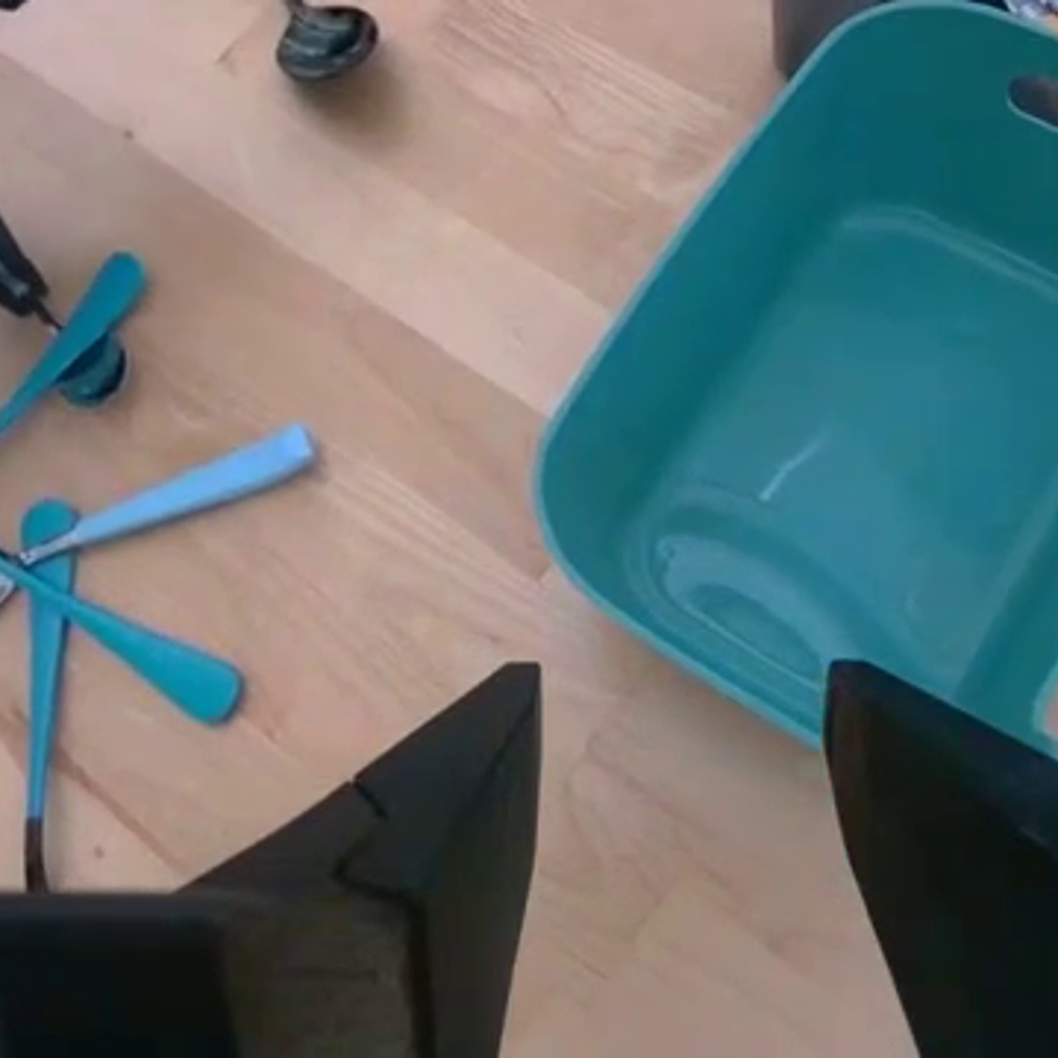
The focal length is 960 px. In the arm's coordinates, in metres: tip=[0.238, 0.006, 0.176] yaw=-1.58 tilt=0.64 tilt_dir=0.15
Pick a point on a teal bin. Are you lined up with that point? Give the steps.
Teal bin: pixel (894, 392)
Where the gripper would land if it went straight down: (693, 764)
Gap right in the image: about 0.070 m
Gap up in the image: about 0.122 m
Image right, in the arm's axes = (cos(yaw), sin(yaw)) = (cos(-1.58), sin(-1.58)) = (-0.009, -1.000)
Image up, in the arm's axes = (-sin(yaw), cos(yaw)) = (1.000, -0.009)
Move = gap right * image right + gap up * image up = 0.070 * (-0.009, -1.000) + 0.122 * (1.000, -0.009) = (0.121, -0.071) m
Target = tip + move = (0.238, 0.006) + (0.121, -0.071) = (0.359, -0.065) m
Length of the move = sqrt(0.121^2 + (-0.071)^2) = 0.140 m
Lined up (within 0.02 m)? 0.140 >= 0.02, so no
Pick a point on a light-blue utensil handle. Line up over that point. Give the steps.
Light-blue utensil handle: pixel (274, 456)
Where the gripper would land if it went straight down: (693, 764)
Gap right in the image: about -0.142 m
Gap up in the image: about 0.103 m
Image right, in the arm's axes = (cos(yaw), sin(yaw)) = (cos(-1.58), sin(-1.58)) = (-0.009, -1.000)
Image up, in the arm's axes = (-sin(yaw), cos(yaw)) = (1.000, -0.009)
Move = gap right * image right + gap up * image up = -0.142 * (-0.009, -1.000) + 0.103 * (1.000, -0.009) = (0.104, 0.141) m
Target = tip + move = (0.238, 0.006) + (0.104, 0.141) = (0.342, 0.147) m
Length of the move = sqrt(0.104^2 + 0.141^2) = 0.175 m
Lined up before moving (within 0.02 m)? 0.175 >= 0.02, so no
